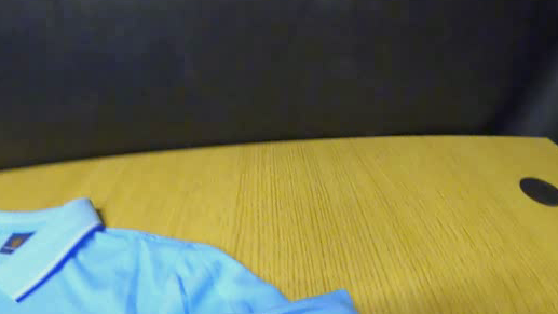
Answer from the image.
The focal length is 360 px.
* **the point at x=90, y=41 distance from viewpoint:** 0.325m
* **the wooden table located at x=464, y=263 or the point at x=175, y=105 farther away:** The point at x=175, y=105
* **distant one of the point at x=462, y=76, the point at x=38, y=90:** The point at x=462, y=76
* **camera depth of the point at x=310, y=163:** 0.373m
* **estimated depth of the point at x=431, y=182:** 0.330m
